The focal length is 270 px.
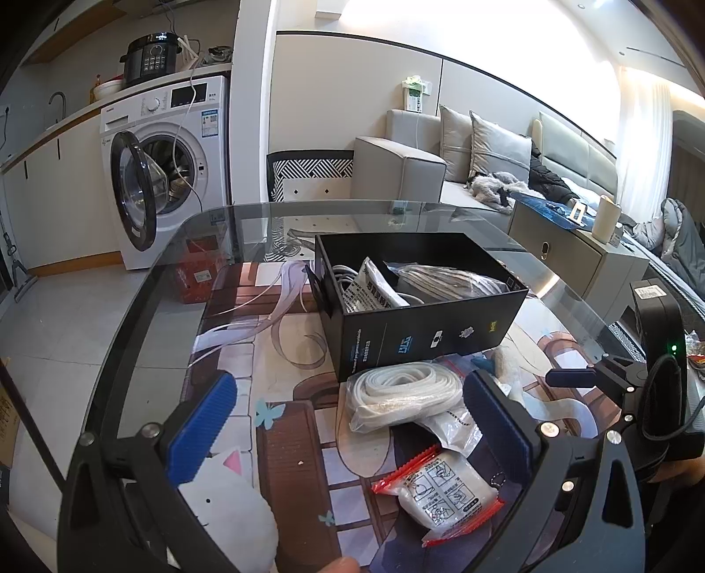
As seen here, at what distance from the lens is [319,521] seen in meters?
0.120

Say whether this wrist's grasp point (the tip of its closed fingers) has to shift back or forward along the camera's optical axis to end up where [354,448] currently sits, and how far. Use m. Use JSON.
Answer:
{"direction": "forward", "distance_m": 0.035}

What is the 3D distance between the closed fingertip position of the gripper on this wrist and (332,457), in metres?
0.083

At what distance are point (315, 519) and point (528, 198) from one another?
1.039m

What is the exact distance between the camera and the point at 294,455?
157 millimetres

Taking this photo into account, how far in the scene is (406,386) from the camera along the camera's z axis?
6.85 inches

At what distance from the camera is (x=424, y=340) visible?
204 millimetres

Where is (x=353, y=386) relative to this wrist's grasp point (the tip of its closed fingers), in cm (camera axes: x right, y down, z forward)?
(0.2, 3.1, 5.3)

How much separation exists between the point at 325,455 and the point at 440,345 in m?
0.127

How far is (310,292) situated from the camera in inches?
11.96

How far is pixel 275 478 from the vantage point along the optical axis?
0.141 metres

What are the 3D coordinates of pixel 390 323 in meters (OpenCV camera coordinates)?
(0.026, 0.020, 0.181)

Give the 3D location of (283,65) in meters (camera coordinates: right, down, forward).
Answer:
(-0.380, -1.282, 1.089)

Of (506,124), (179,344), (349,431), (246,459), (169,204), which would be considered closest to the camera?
(246,459)

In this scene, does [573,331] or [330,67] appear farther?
[330,67]

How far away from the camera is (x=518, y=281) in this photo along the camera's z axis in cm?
22.1

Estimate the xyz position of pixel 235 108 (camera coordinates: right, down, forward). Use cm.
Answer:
(-45.1, -71.7, 80.3)

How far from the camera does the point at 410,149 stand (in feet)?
3.382

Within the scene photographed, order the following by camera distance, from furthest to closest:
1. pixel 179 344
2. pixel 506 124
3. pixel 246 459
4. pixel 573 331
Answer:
pixel 506 124 → pixel 573 331 → pixel 179 344 → pixel 246 459

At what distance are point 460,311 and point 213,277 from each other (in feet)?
0.948

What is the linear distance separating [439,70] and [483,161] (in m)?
0.729

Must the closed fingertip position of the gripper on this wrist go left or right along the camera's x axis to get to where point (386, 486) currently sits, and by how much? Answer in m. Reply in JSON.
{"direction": "right", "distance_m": 0.022}

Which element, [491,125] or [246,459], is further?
[491,125]

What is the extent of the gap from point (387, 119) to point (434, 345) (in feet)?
5.206

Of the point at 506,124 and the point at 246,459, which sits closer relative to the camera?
the point at 246,459

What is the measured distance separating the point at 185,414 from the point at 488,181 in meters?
1.341

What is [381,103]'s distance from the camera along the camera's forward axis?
1.337 m
